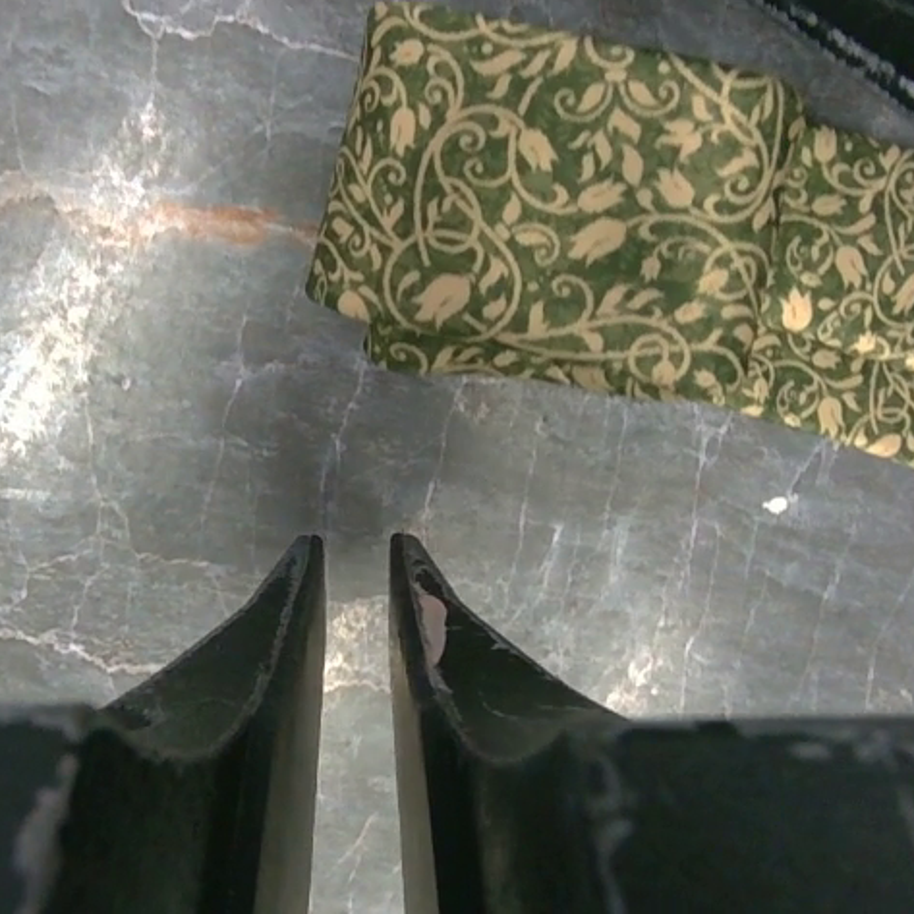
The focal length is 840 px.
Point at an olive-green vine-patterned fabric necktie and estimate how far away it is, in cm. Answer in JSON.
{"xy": [609, 228], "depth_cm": 10.7}
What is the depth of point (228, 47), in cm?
13.2
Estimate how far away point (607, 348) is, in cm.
10.8
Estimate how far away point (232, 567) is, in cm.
15.7
